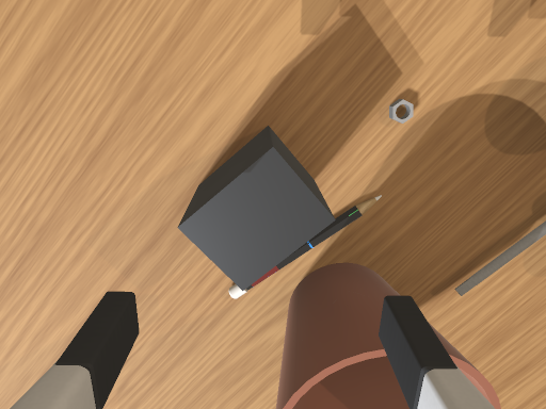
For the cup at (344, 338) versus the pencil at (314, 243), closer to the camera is the cup.
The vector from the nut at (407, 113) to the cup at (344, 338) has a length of 107mm.
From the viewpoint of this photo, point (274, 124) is 178mm away.
